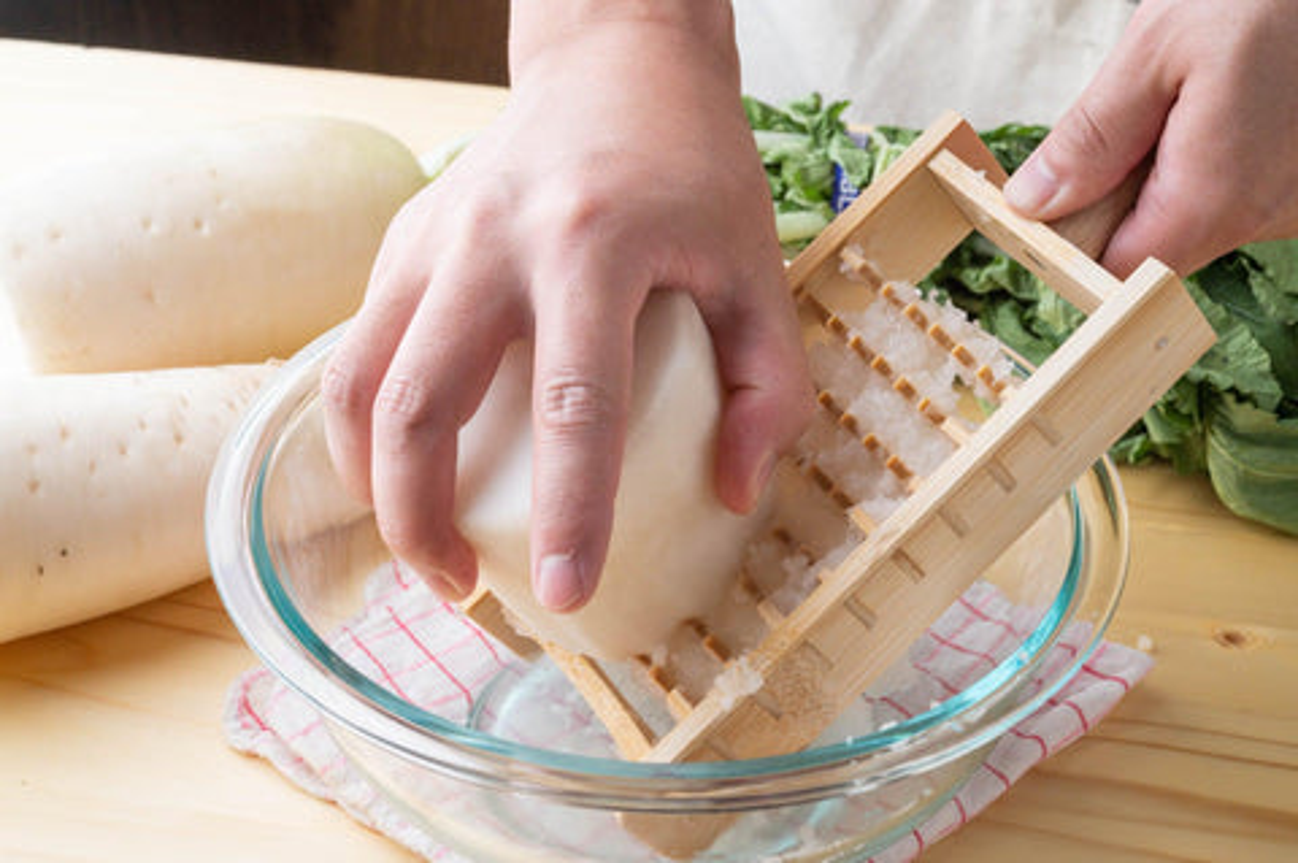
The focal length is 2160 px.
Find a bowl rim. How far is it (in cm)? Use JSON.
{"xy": [563, 769], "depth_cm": 54.2}
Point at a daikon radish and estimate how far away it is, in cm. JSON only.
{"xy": [647, 507], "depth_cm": 58.6}
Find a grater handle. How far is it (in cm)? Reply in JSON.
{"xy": [1101, 215], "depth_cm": 65.4}
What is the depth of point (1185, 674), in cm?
73.3
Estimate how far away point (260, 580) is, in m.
0.610
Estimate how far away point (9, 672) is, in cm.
73.4
